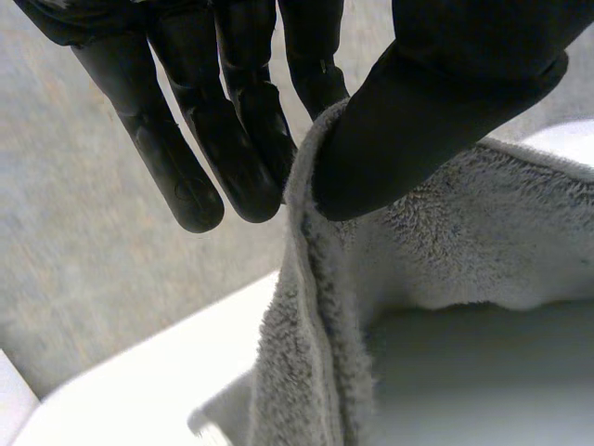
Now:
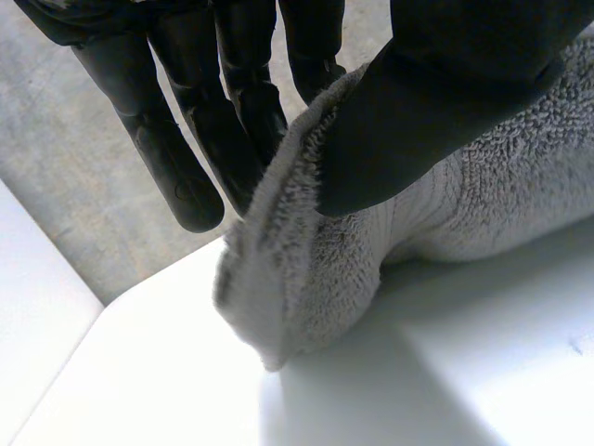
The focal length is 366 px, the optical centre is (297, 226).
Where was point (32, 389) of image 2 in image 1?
out of view
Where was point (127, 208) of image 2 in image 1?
[76, 301]
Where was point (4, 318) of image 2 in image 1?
out of view
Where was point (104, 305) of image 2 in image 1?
[39, 400]
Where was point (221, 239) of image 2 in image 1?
[167, 332]
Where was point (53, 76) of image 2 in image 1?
[17, 180]
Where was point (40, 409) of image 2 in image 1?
out of view
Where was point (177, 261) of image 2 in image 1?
[121, 352]
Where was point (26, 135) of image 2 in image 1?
out of view
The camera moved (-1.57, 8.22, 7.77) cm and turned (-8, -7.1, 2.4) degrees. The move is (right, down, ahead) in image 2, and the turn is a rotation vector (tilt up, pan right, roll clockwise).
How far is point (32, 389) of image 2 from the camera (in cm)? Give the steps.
In image 1: out of view, so can't triangulate
Depth by eye ≈ 42.5 cm
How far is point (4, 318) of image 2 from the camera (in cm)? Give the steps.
In image 1: out of view, so can't triangulate
Depth by eye ≈ 44.4 cm
